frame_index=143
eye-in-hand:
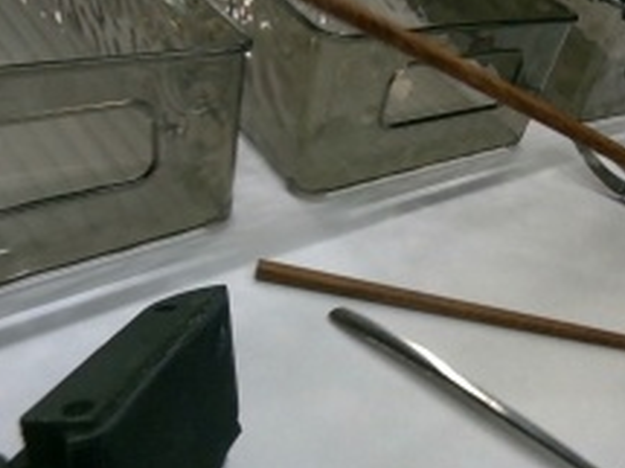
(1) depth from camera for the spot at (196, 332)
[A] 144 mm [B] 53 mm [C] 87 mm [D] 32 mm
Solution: C
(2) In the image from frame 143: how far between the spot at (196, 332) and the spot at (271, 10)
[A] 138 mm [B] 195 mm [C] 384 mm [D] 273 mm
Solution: B
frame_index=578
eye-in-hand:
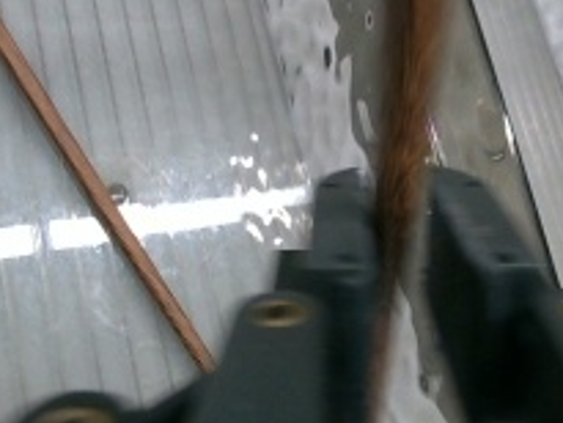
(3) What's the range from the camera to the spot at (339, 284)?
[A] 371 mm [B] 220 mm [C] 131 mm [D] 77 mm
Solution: D
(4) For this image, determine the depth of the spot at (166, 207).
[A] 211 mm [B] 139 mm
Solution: A
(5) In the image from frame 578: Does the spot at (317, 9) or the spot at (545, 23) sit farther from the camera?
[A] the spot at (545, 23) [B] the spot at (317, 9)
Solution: A
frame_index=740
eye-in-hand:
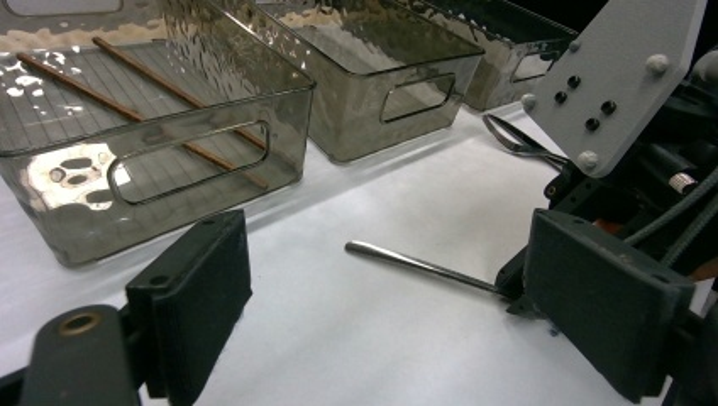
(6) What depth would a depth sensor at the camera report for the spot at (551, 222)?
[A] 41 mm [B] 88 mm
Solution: B
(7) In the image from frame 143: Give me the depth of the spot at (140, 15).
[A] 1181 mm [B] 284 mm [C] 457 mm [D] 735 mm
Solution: B
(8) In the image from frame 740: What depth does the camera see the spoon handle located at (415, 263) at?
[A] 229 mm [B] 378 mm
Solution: A
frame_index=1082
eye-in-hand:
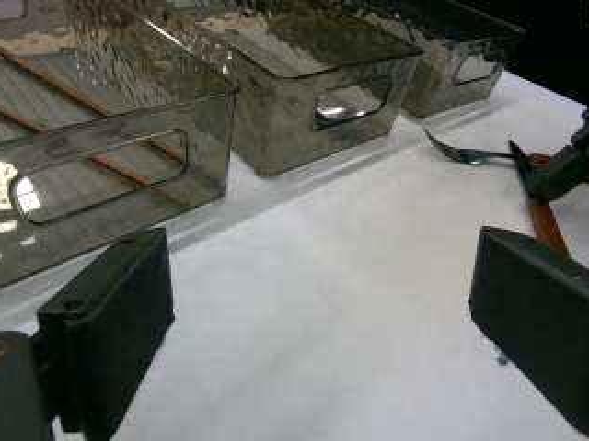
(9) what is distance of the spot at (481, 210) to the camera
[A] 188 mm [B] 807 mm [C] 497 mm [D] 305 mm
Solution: D
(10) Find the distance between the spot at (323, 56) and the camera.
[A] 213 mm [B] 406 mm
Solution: B
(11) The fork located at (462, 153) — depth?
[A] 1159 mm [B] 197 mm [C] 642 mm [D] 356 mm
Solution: D
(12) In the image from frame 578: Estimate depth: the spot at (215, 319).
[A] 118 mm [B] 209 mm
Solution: B
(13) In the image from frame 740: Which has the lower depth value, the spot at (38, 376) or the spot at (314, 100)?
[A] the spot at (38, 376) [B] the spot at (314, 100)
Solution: A
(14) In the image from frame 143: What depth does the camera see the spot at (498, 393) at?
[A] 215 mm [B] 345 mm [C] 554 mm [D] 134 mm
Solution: A
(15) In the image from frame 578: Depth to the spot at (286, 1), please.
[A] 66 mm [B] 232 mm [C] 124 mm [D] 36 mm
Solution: B
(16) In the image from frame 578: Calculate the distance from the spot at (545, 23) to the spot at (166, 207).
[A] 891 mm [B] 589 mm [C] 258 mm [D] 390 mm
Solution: C
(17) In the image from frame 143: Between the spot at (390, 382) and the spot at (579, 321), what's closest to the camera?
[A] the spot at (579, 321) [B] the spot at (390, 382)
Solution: B
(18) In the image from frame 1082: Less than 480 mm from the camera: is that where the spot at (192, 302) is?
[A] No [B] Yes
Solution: B
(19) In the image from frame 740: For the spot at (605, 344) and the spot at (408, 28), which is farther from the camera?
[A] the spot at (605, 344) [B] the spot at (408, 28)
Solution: B
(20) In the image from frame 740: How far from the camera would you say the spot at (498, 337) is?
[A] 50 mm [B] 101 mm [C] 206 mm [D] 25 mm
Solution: C
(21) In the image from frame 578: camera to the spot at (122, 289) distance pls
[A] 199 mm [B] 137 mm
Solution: A
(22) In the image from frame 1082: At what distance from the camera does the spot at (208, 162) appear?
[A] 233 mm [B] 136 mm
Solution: A
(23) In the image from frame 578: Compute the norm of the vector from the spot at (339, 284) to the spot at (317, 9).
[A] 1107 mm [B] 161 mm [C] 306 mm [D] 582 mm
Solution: B
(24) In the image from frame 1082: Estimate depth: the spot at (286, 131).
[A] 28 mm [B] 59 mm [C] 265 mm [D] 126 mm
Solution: C
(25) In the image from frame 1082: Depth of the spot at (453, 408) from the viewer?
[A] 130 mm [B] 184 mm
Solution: B
